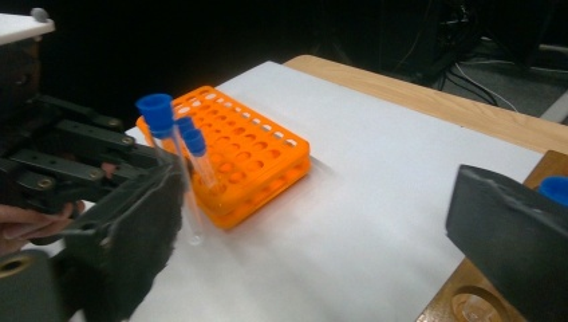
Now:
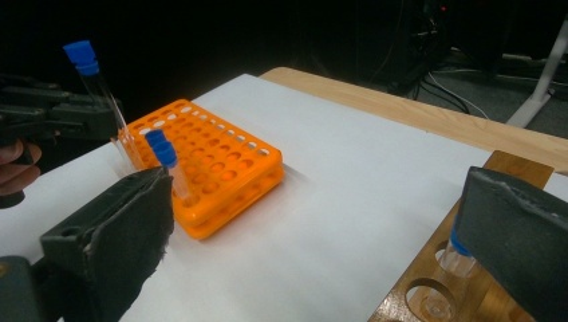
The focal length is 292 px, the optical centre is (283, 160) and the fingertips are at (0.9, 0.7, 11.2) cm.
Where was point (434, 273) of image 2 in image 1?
[482, 281]
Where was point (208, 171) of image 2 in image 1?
[234, 160]
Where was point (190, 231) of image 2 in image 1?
[216, 220]
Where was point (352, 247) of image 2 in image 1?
[381, 244]
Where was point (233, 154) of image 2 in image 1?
[259, 144]
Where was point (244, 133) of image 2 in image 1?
[270, 122]
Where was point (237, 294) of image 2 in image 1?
[262, 287]
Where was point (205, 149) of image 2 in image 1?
[230, 138]
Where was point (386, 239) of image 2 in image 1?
[417, 238]
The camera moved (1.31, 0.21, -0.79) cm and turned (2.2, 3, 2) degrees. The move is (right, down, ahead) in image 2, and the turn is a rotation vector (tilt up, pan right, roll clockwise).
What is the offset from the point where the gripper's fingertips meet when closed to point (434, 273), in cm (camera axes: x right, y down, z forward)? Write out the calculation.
Match in image 1: (482, 281)
Lens distortion: small
Corrected for the turn = (482, 281) rotated by (-2.2, -3, -2) degrees = (467, 283)
Parallax in x = 467 - 434 = 33 px
Pixels from centre = 467 - 283 = 184 px
Depth = (focal length * move right - pixels from centre * move ahead) / parallax = (292 * 1.31 - 184 * (-0.79)) / 33 = (382.52 - (-145.36)) / 33 = 527.88 / 33 = 16.0 cm
Right of the camera = (x - centre x) * depth / focal length = (434 - 283) * 16.0 / 292 = 8.3 cm
Down from the camera = (y - centre y) * depth / focal length = (273 - 160) * 16.0 / 292 = 6.2 cm
Offset = (right, down, depth) - fingertips = (8.3, 6.2, 16.0) - (0.9, 0.7, 11.2) = (7.4, 5.5, 4.8) cm
Between the fingers? no
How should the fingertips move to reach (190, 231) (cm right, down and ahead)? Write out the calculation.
Match in image 1: (216, 220)
Lens distortion: small
Corrected for the turn = (216, 220) rotated by (-2.2, -3, -2) degrees = (201, 235)
Parallax in x = 201 - 190 = 11 px
Pixels from centre = 201 - 283 = -82 px
Depth = (focal length * move right - pixels from centre * move ahead) / parallax = (292 * 1.31 - (-82) * (-0.79)) / 11 = (382.52 - 64.78) / 11 = 317.74 / 11 = 28.9 cm
Right of the camera = (x - centre x) * depth / focal length = (190 - 283) * 28.9 / 292 = -9.2 cm
Down from the camera = (y - centre y) * depth / focal length = (231 - 160) * 28.9 / 292 = 7.0 cm
Offset = (right, down, depth) - fingertips = (-9.2, 7.0, 28.9) - (0.9, 0.7, 11.2) = (-10.1, 6.3, 17.7) cm
Between the fingers? no
